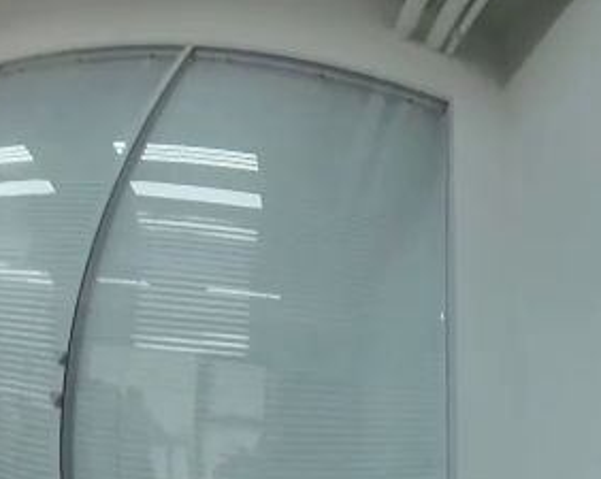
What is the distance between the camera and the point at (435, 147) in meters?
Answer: approximately 1.247 m
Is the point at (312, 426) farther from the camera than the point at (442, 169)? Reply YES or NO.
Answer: NO
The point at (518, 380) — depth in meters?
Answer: approximately 0.774 m
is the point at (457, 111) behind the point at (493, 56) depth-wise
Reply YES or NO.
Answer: NO
